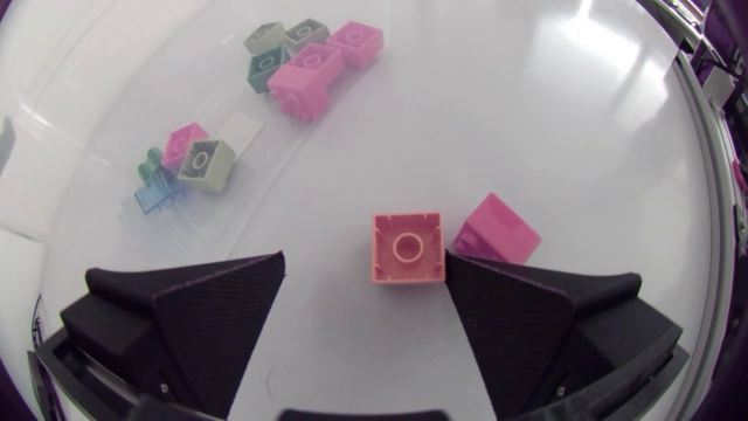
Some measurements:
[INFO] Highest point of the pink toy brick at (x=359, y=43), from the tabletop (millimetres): 27
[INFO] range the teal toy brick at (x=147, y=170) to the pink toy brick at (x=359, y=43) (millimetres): 201
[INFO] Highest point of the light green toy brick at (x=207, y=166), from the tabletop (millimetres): 25
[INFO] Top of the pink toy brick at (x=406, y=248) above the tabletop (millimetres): 23
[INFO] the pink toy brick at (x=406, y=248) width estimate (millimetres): 31
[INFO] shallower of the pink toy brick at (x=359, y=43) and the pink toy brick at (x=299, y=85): pink toy brick at (x=299, y=85)
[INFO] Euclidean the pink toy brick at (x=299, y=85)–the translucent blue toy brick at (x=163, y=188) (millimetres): 131
